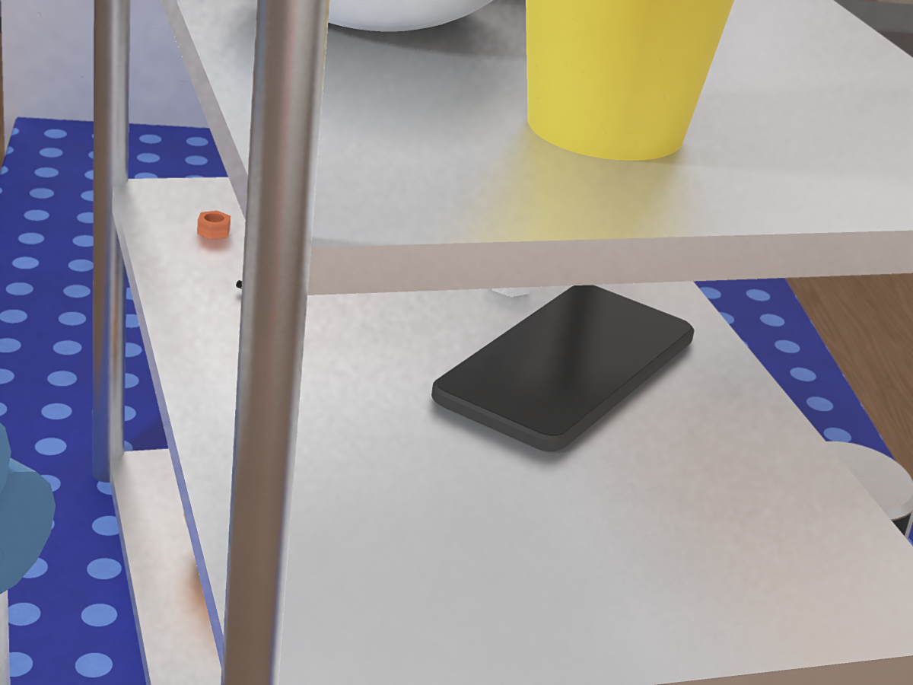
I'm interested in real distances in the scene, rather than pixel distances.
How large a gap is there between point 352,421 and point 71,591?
27.0 cm

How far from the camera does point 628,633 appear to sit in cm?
62.9

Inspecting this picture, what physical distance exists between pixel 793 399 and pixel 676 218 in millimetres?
701

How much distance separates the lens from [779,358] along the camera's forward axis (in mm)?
1243

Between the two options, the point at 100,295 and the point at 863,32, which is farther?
the point at 100,295

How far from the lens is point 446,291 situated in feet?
2.794

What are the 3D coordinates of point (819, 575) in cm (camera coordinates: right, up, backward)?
(14.7, -9.4, -67.5)

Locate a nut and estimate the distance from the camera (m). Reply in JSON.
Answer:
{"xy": [214, 224], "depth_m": 0.870}

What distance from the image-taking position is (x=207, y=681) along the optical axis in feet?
2.779

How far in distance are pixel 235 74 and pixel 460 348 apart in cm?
25.2

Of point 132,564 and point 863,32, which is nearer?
point 863,32

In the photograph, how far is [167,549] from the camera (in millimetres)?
937

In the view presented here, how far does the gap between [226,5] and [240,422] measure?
218 millimetres

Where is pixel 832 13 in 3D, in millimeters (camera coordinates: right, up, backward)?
(164, 143, -724)

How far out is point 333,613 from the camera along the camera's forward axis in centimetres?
62.0

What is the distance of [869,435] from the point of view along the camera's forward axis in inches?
45.69

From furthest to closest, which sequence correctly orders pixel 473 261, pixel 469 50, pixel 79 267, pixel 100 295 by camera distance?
pixel 79 267 > pixel 100 295 > pixel 469 50 > pixel 473 261

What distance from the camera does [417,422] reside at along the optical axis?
741 millimetres
